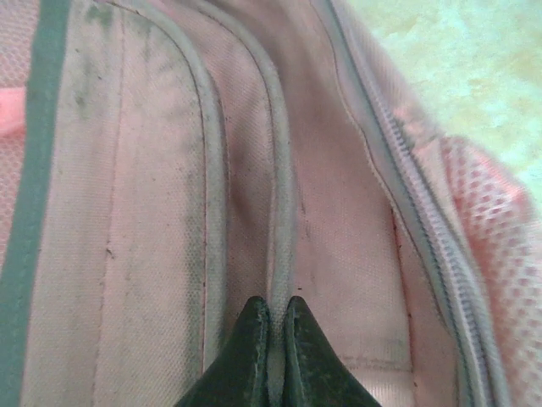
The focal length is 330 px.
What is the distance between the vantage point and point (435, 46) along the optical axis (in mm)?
166

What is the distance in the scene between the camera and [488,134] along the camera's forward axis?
0.16 m

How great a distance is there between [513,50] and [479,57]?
0.02m

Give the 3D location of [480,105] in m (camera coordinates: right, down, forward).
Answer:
(0.105, -0.048, 0.163)

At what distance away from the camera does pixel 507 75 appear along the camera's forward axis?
0.17m

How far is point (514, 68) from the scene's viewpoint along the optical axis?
167mm

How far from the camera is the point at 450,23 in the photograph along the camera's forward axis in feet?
0.56

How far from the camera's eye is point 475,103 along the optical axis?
6.42 inches

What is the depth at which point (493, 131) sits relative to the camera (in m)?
0.16

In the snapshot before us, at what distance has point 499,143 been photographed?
0.528ft

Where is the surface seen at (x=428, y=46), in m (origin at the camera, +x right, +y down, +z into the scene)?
(0.081, -0.079, 0.166)

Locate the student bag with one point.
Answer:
(128, 213)
